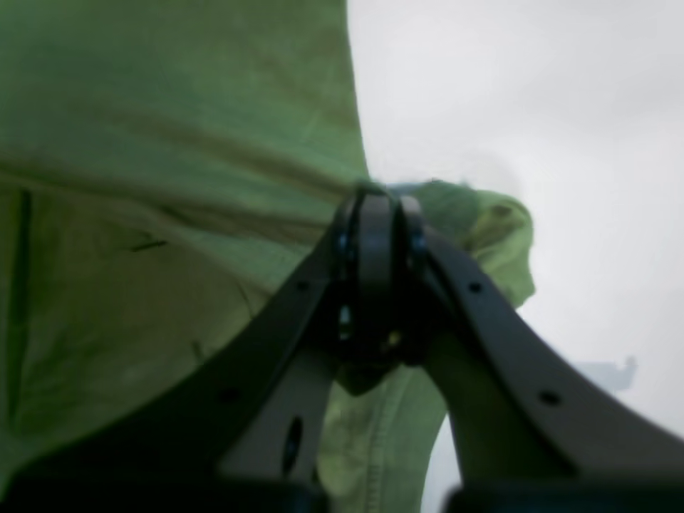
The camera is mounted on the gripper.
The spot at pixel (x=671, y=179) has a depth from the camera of 13.4 cm.
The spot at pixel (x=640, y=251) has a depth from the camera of 14.3 cm.
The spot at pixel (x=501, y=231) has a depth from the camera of 15.4 cm.
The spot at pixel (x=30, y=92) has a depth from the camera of 16.2 cm.
